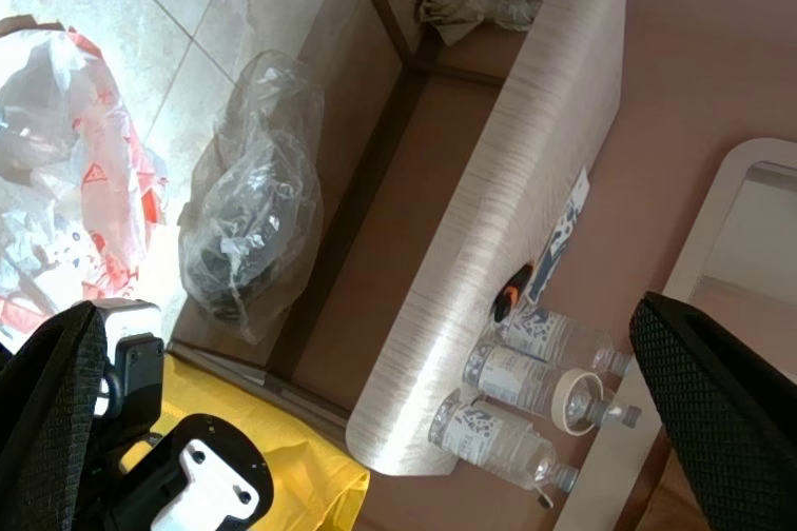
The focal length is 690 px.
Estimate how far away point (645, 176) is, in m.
1.04
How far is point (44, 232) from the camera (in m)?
0.50
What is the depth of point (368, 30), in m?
1.09
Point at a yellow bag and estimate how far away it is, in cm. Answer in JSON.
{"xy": [305, 526], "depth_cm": 83.8}
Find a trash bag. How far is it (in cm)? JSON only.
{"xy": [249, 238], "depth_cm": 85.1}
